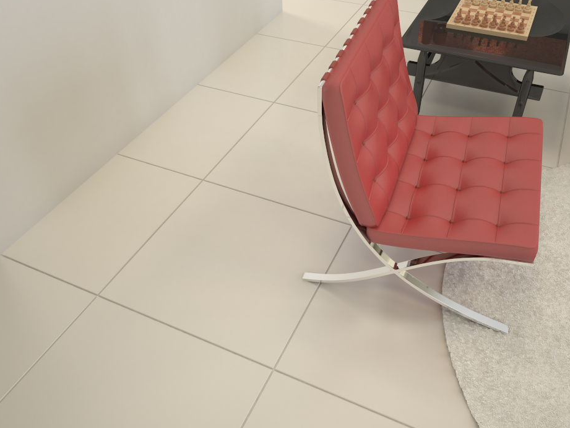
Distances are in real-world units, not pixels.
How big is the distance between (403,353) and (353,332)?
169 mm

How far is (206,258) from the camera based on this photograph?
2077 mm

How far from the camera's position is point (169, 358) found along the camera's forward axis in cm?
177

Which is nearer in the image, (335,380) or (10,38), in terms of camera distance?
(335,380)

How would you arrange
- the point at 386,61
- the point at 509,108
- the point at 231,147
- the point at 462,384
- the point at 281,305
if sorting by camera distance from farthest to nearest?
the point at 509,108
the point at 231,147
the point at 281,305
the point at 386,61
the point at 462,384

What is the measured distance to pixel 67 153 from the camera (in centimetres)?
228

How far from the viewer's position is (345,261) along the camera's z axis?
6.72 ft

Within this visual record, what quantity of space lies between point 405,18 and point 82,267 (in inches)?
104

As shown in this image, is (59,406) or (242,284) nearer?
(59,406)

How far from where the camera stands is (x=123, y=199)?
7.67 feet

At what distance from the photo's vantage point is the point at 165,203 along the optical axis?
231cm

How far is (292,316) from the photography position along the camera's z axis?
1.87 m

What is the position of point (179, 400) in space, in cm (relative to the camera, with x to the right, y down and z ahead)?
(-31, 56, 167)

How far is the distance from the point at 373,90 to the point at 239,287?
84 centimetres

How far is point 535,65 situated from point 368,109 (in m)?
1.08

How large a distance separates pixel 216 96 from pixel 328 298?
1458mm

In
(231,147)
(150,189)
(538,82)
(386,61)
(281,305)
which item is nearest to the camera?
(386,61)

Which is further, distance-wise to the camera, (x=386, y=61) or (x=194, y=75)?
(x=194, y=75)

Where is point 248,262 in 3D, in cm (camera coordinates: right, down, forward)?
(-14, 18, 206)

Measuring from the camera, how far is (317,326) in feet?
6.05

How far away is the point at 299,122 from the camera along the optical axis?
273 centimetres

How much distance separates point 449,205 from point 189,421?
1.02 metres

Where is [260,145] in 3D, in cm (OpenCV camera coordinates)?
(-12, -32, 259)
